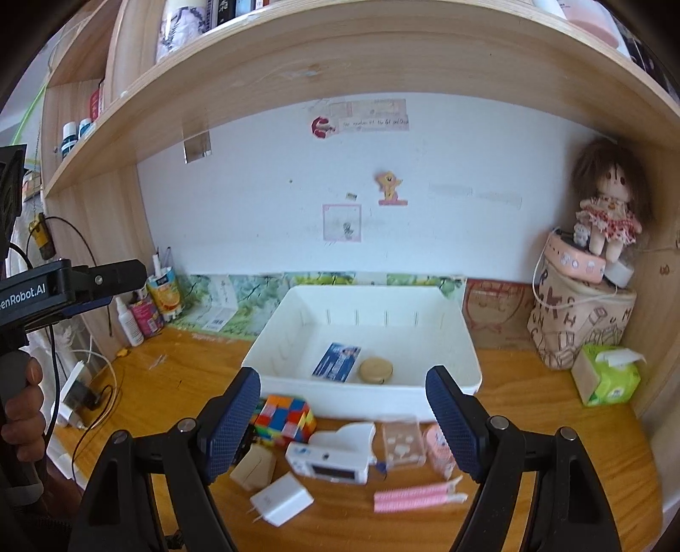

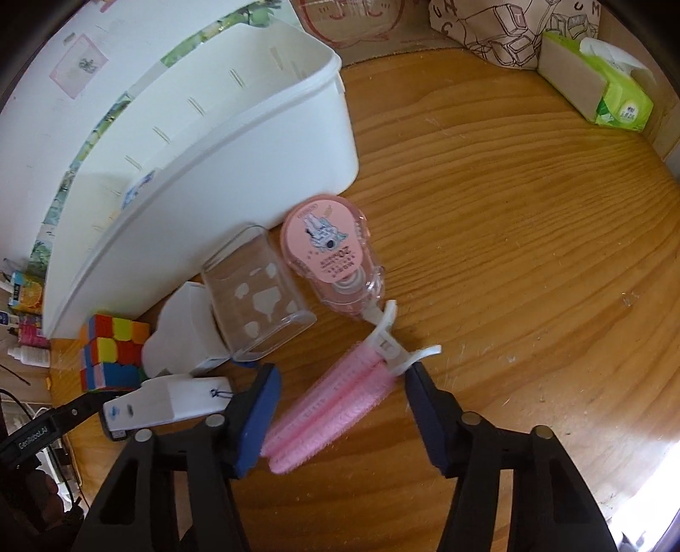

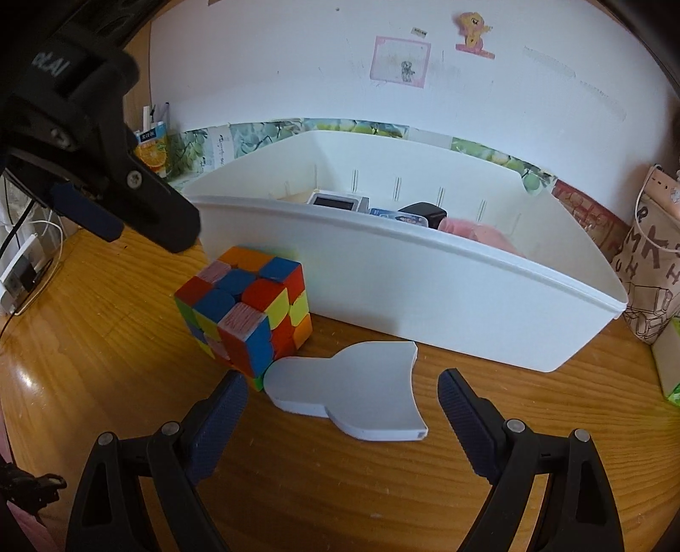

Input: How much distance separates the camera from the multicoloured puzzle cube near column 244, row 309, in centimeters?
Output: Looks like 11.5 cm.
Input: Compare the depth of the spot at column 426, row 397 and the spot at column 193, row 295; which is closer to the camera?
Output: Pretty sure it's the spot at column 193, row 295.
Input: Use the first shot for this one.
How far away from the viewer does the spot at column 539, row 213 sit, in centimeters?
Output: Maybe 36.2 cm.
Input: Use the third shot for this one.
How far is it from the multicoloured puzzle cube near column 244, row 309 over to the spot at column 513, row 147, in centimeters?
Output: My estimate is 35.5 cm.
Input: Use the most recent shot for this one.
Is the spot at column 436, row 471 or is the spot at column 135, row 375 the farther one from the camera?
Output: The more distant is the spot at column 135, row 375.
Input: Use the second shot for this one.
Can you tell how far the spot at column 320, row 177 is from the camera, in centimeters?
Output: Close to 12.7 cm.
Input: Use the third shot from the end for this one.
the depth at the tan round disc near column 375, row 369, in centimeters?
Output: About 40.0 cm.
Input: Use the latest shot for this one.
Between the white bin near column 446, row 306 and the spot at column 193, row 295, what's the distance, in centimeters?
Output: I'd say 13.4 cm.
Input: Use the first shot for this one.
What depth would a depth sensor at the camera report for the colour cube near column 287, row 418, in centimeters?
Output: Roughly 28.8 cm.
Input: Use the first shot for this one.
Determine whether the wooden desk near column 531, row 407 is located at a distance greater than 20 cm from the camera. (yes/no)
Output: Yes.
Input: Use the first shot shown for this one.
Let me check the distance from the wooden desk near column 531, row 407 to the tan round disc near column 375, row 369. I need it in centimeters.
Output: About 26.3 cm.
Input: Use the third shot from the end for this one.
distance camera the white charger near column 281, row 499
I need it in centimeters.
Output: I'd estimate 19.9 cm.
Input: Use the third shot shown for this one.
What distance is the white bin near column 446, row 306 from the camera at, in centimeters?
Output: It's 13.7 cm away.
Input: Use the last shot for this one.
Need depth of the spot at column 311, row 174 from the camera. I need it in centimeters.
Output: 32.1 cm from the camera.
